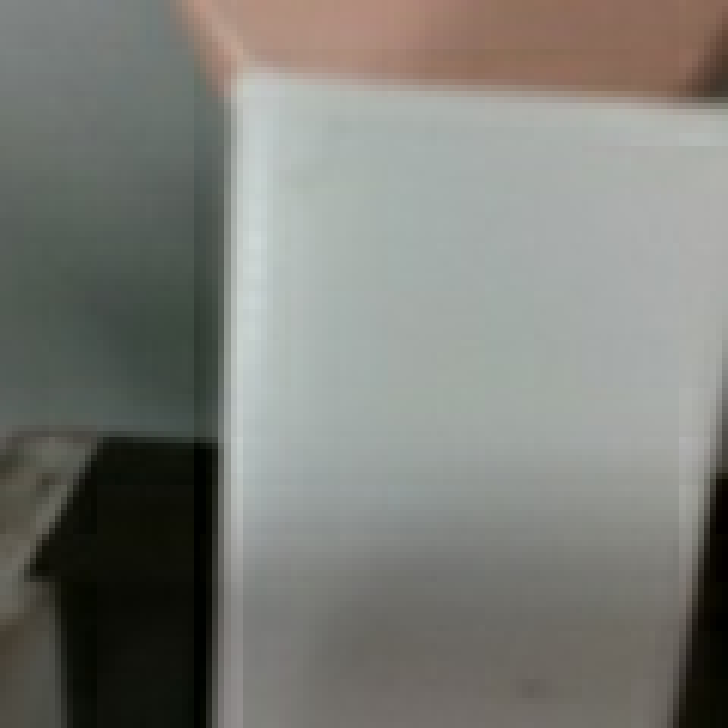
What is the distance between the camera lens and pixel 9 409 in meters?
0.161
